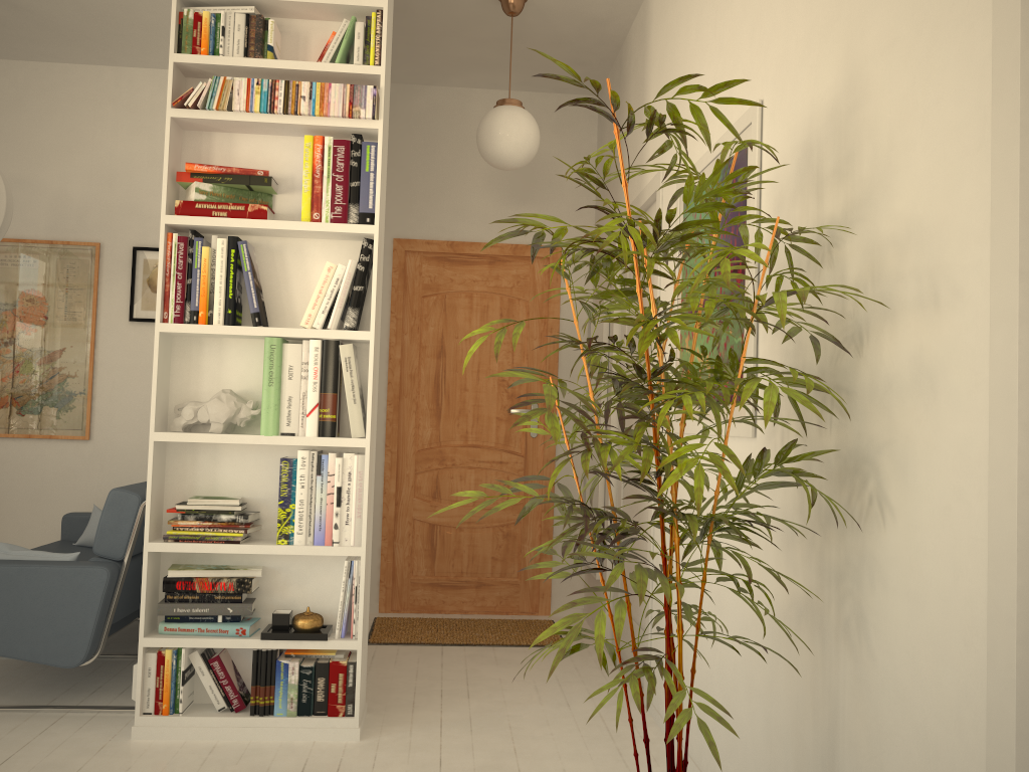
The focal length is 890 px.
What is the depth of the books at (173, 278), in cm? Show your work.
Opposite edges: (176, 233), (168, 322)
Real span ~ 30.5 cm
Span in the image = sqrt((176 - 168)**2 + (322 - 233)**2) = 89 px
Depth = focal length * real span / span in the image = 890 * 30.5 / 89 = 305.0 cm
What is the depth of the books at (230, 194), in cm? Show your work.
Opposite edges: (188, 188), (273, 199)
Real span ~ 29.3 cm
Span in the image = sqrt((273 - 188)**2 + (199 - 188)**2) = 86 px
Depth = focal length * real span / span in the image = 890 * 29.3 / 86 = 303.2 cm
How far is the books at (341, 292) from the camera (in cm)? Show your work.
Opposite edges: (353, 260), (332, 330)
Real span ~ 25.1 cm
Span in the image = sqrt((353 - 332)**2 + (330 - 260)**2) = 73 px
Depth = focal length * real span / span in the image = 890 * 25.1 / 73 = 306.0 cm
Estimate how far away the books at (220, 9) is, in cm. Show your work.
Opposite edges: (182, 7), (256, 7)
Real span ~ 25.6 cm
Span in the image = 256 - 182 = 74 px
Depth = focal length * real span / span in the image = 890 * 25.6 / 74 = 307.9 cm
